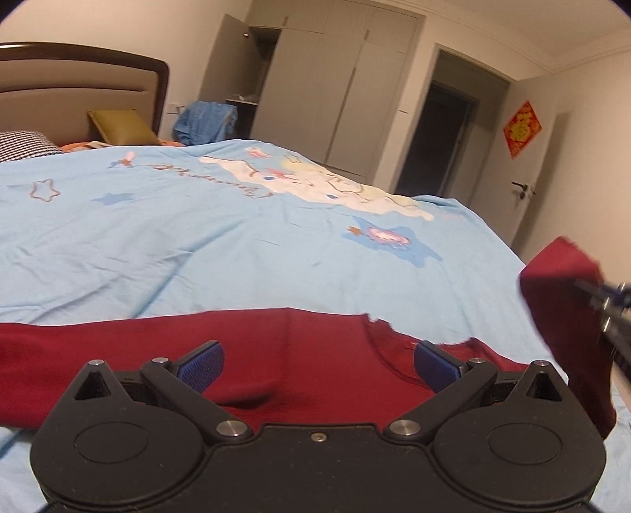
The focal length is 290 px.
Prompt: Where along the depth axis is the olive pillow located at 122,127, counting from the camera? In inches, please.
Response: 48.4 in

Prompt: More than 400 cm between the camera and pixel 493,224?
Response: No

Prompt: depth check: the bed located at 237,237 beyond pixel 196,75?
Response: No

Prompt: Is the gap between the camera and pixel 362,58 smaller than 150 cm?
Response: No

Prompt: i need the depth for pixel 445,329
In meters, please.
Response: 0.436 m

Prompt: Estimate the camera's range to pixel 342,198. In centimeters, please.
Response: 106.4 cm

